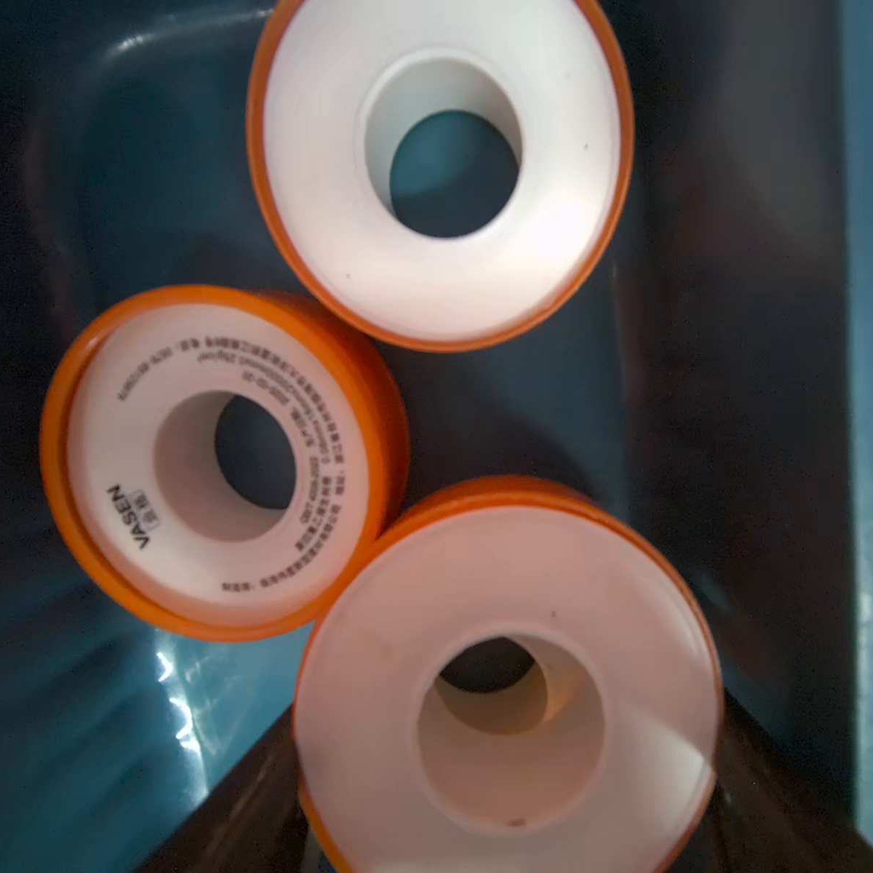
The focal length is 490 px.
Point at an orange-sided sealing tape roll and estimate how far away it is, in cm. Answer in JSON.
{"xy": [362, 68], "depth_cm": 9.0}
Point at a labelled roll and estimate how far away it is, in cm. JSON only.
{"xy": [226, 571], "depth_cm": 10.7}
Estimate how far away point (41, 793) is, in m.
0.109
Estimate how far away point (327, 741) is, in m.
0.078
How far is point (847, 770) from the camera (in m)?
0.070
